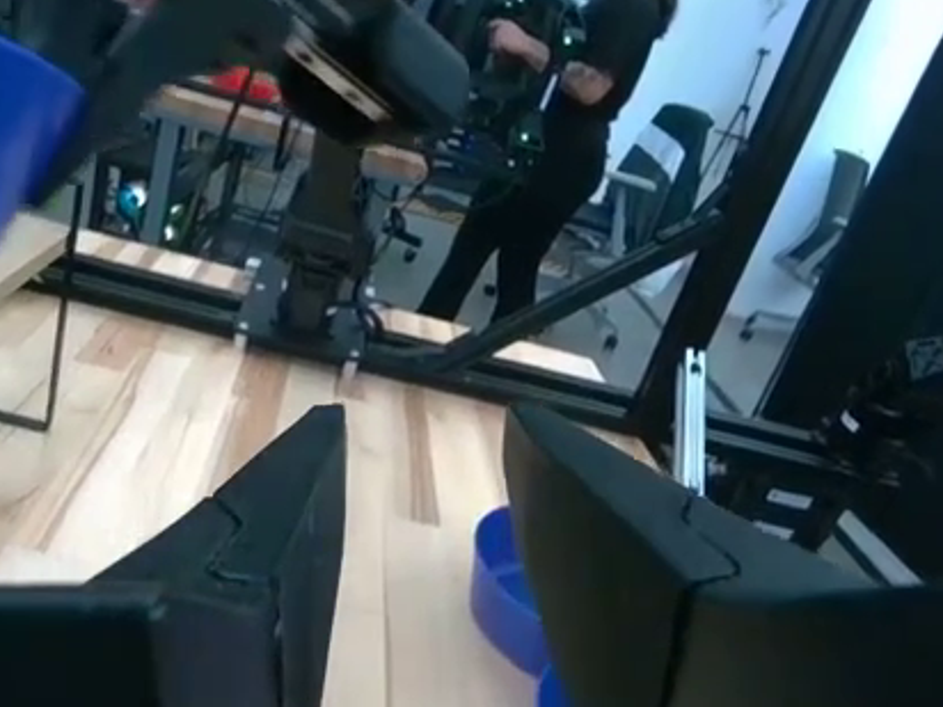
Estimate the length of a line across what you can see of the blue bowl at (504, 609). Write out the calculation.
True span ≈ 9.3 cm
Edge pixels: (479, 521), (520, 669)
Apparent span = sqrt((520 - 479)^2 + (669 - 521)^2) = 154 px
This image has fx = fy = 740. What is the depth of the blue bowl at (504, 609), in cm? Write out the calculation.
Depth = focal length * true span / apparent span = 740 * 9.3 / 154 = 44.7 cm
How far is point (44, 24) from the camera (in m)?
0.189
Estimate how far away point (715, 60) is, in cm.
355.3
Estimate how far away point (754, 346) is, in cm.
358.7
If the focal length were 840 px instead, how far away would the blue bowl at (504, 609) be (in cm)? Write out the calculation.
Depth = focal length * true span / apparent span = 840 * 9.3 / 154 = 50.7 cm
